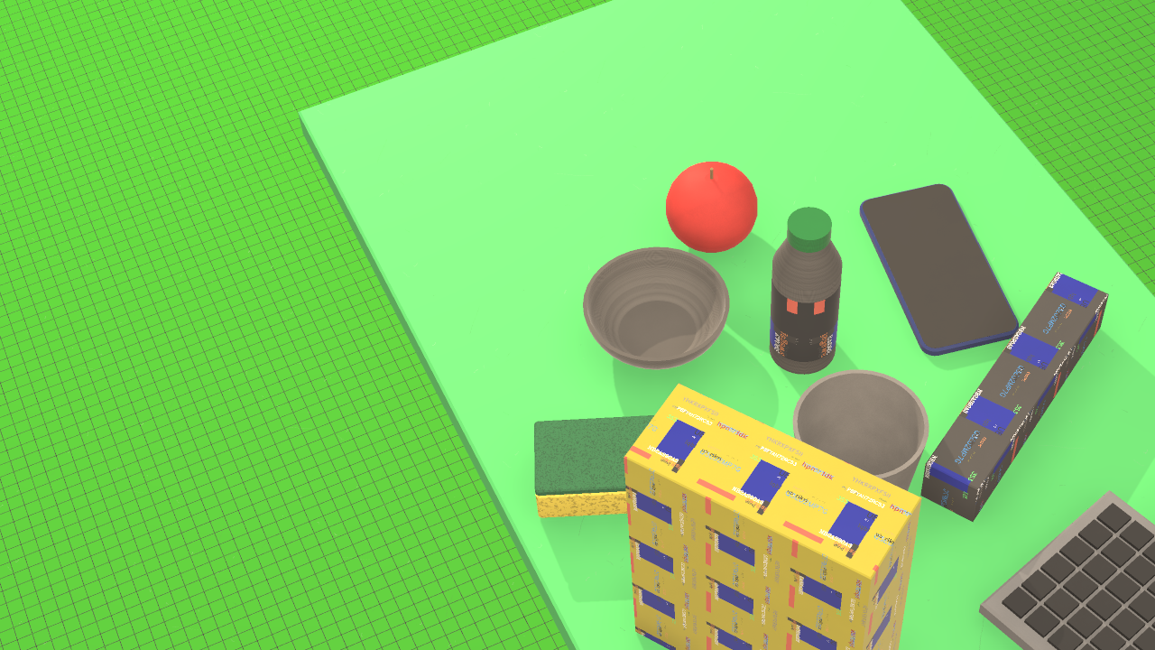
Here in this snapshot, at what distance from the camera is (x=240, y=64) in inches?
108.14

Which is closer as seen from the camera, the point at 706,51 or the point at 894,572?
the point at 894,572

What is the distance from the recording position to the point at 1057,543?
4.154ft

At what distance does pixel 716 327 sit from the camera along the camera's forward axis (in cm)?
138.9

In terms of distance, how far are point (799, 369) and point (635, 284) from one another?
0.14 metres

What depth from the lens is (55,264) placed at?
2.53 m

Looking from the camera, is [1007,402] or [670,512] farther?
[1007,402]

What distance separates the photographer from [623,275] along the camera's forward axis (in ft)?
4.66

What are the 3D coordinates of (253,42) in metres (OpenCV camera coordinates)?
(-0.473, -0.411, 2.774)

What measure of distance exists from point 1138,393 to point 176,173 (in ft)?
5.26

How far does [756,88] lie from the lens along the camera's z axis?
1565mm

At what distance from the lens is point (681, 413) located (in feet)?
3.66

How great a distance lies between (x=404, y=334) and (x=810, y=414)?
1.22 metres

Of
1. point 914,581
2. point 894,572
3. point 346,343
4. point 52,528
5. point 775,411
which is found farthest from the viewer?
point 346,343

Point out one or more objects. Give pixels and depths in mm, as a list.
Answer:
- phone (937, 270): 1424 mm
- box (761, 537): 1075 mm

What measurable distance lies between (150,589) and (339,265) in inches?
20.32

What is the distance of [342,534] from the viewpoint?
2.24 meters

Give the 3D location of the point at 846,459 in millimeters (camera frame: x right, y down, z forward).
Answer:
(186, 93, 1312)
